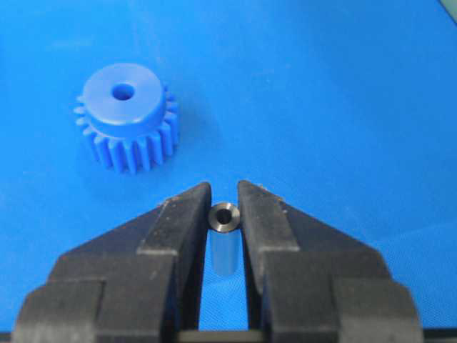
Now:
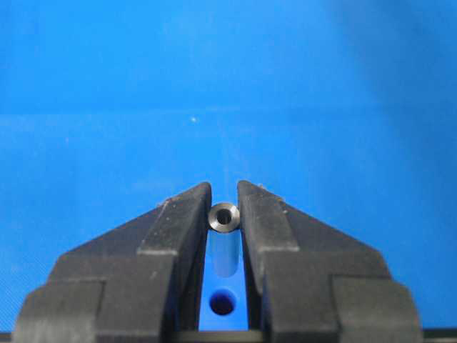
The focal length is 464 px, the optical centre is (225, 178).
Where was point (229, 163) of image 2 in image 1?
[136, 24]
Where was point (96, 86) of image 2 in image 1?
out of view
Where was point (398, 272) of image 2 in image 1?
[280, 86]
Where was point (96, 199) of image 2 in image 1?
[22, 58]
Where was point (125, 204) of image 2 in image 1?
[48, 59]
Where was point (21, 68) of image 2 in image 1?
out of view
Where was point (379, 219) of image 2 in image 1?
[264, 52]
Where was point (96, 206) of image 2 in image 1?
[23, 63]
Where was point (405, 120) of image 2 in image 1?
out of view
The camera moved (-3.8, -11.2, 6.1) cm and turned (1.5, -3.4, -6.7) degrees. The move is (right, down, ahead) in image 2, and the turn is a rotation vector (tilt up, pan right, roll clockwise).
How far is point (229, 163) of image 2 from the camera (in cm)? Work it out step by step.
Same point in image 1: (136, 24)
Lens distortion: small
Corrected for the turn = (136, 24) rotated by (-1.5, 3.4, 6.7) degrees = (182, 31)
Parallax in y = 31 - 163 = -132 px
Pixels from centre = 31 - 178 = -147 px
Depth = (focal length · move down - pixels from centre · move ahead) / parallax = (464 · (-11.2) - (-147) · 6.1) / (-132) = (-5196.8 - (-896.7)) / (-132) = -4300.1 / (-132) = 32.6 cm
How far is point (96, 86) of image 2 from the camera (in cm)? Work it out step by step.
Same point in image 1: out of view, so can't triangulate
Depth by eye ≈ 35.6 cm
